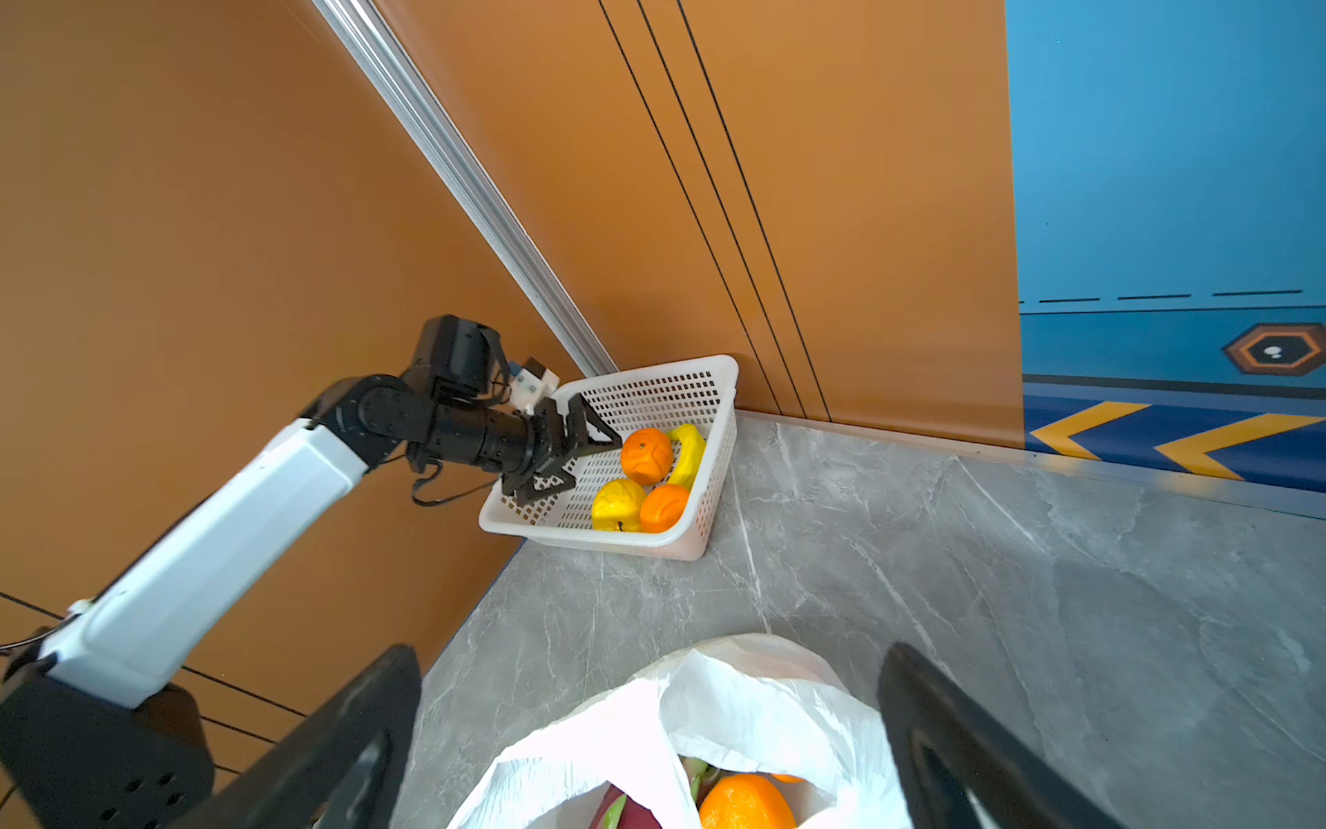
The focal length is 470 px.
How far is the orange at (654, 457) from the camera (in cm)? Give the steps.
Real size ≈ 7.4 cm
Edge pixels: (621, 457), (673, 457)
Size in the image = 673 − 621 = 52 px
Distance = focal length × real size ÷ size in the image = 470 × 7.4 ÷ 52 = 66.9 cm
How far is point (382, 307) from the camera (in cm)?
62.5
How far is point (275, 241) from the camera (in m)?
0.541
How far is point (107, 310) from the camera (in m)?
0.458
